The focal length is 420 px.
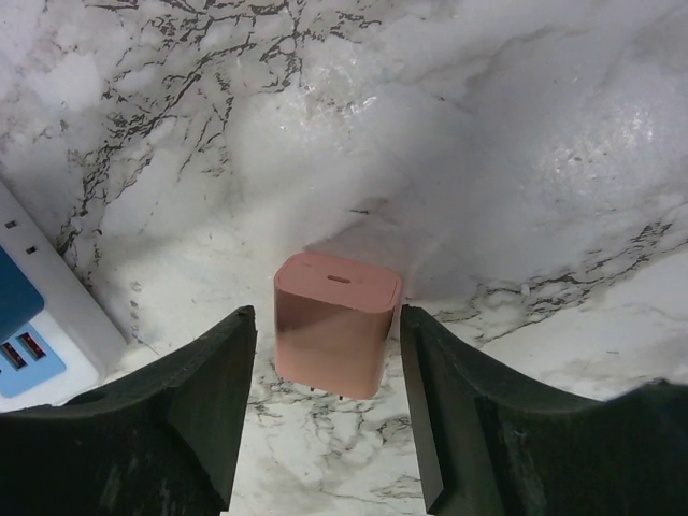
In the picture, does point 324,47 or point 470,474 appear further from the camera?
point 324,47

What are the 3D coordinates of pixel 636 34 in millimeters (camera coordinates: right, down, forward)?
(71, -56, 103)

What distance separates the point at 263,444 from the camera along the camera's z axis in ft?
0.760

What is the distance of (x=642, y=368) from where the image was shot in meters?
0.146

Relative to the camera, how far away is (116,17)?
137mm

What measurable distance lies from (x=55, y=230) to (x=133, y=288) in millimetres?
45

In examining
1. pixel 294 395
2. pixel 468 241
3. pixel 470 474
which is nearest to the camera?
pixel 470 474

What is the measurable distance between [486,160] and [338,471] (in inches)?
7.10

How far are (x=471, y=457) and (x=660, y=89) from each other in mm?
104

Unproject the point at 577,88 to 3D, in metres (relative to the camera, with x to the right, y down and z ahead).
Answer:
(0.062, -0.046, 0.112)

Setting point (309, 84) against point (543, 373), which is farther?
point (543, 373)

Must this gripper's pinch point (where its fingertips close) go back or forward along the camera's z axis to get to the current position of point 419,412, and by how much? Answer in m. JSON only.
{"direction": "back", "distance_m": 0.032}

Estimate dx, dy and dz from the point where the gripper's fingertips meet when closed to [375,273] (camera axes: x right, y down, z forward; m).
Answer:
(0.016, -0.015, 0.001)

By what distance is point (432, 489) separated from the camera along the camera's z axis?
101 mm

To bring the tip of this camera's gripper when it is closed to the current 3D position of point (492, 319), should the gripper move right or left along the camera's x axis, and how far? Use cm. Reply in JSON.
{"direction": "right", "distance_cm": 5.9}

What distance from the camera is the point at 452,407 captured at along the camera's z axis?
8.1 centimetres

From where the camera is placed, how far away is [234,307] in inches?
7.34

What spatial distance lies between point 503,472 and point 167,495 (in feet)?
0.192

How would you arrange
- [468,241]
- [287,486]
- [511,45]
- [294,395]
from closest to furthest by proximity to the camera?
1. [511,45]
2. [468,241]
3. [294,395]
4. [287,486]

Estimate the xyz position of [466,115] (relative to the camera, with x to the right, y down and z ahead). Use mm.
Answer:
(35, -42, 122)

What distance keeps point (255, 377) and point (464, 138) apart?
147mm

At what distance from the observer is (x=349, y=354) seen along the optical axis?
0.465 feet

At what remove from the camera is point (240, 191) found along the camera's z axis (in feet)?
0.513

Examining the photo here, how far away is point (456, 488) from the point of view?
0.259 ft

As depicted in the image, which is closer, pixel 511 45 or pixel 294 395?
pixel 511 45

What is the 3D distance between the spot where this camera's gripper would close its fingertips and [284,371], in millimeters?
28

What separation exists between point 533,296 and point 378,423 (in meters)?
0.097
